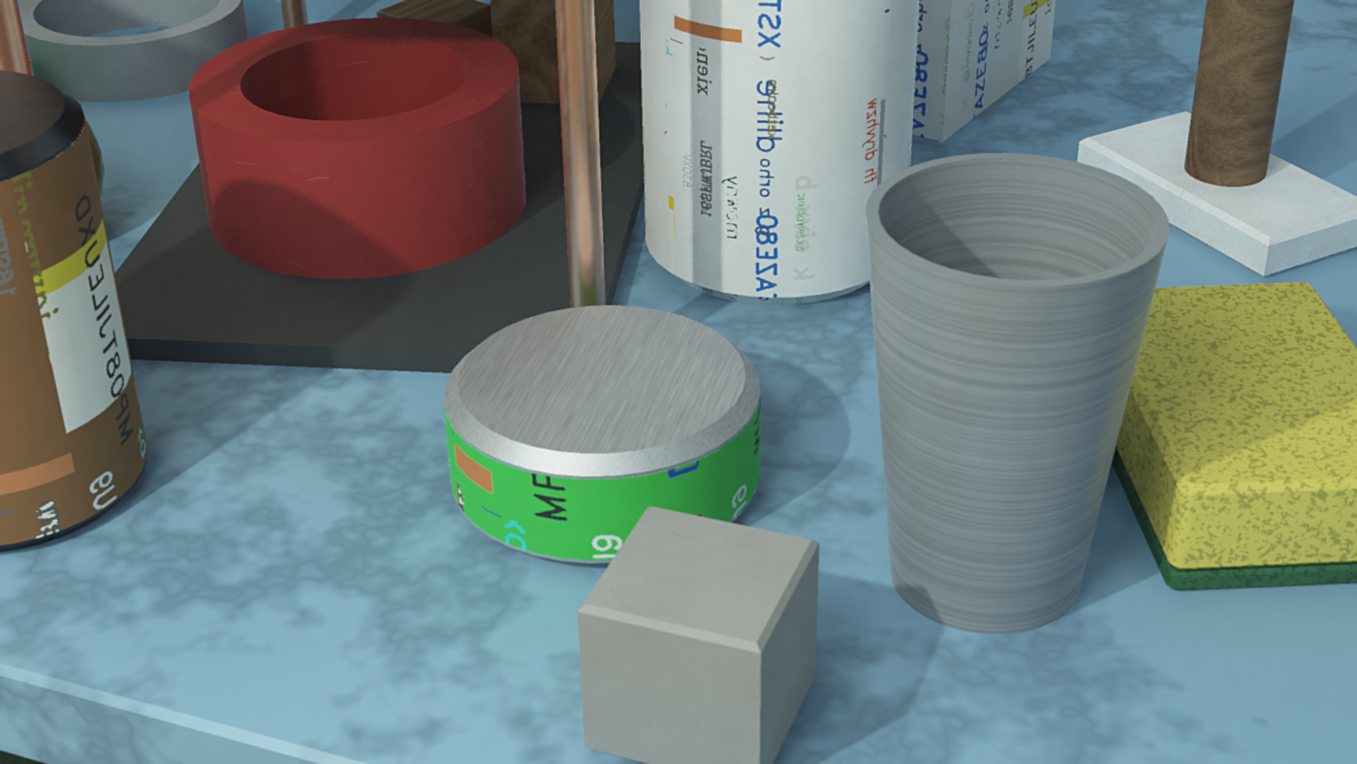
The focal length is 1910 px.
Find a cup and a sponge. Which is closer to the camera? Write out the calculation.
Cup: pixel (1003, 373), depth ~ 42.2 cm
Sponge: pixel (1244, 438), depth ~ 48.5 cm
Compare the depths: 42.2 < 48.5
Closer to the camera: cup
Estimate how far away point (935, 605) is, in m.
0.471
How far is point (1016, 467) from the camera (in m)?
0.438
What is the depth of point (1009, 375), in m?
0.422
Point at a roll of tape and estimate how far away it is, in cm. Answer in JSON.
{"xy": [127, 56], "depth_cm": 75.7}
